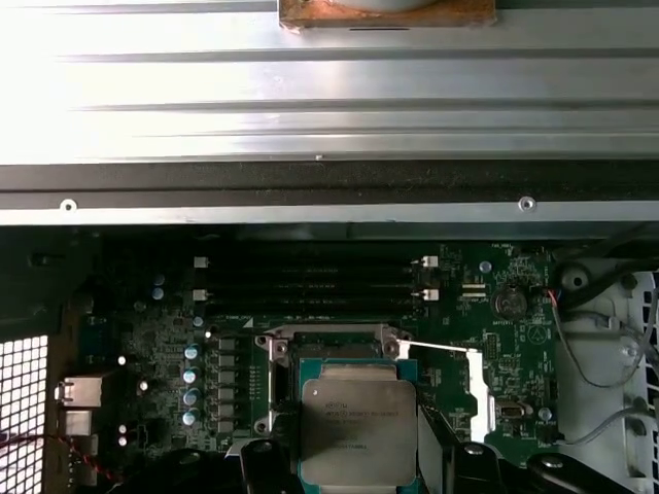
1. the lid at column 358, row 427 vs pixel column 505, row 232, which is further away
Pixel column 505, row 232.
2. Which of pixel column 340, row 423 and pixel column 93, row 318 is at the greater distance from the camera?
Pixel column 93, row 318.
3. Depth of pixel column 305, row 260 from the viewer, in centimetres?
26.8cm.
